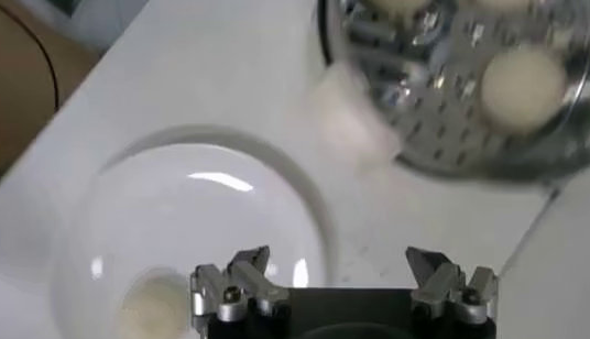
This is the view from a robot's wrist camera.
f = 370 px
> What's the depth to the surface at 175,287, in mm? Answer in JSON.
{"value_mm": 466}
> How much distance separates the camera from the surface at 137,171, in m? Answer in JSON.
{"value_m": 0.443}
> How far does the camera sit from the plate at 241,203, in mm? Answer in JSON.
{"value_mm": 462}
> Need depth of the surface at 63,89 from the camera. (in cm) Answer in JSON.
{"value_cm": 112.8}
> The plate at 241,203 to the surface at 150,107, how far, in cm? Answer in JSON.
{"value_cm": 15.9}
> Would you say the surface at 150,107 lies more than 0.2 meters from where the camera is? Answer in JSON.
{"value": true}
